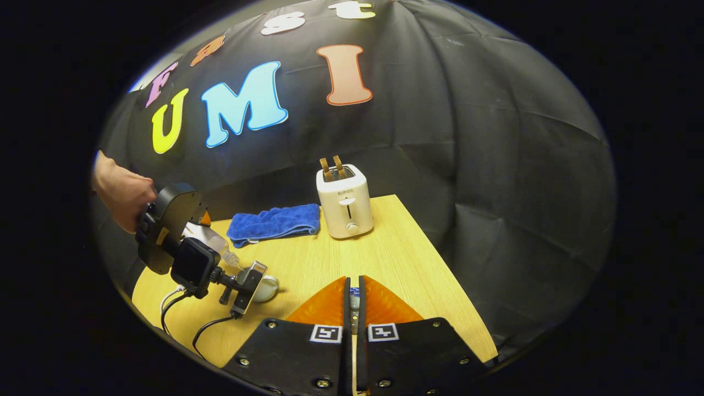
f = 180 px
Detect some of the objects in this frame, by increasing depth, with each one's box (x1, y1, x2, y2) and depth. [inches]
white toaster: [316, 164, 373, 239]; 15.5 in
blue letter M: [201, 61, 288, 148]; 16.7 in
blue towel: [226, 204, 320, 248]; 20.4 in

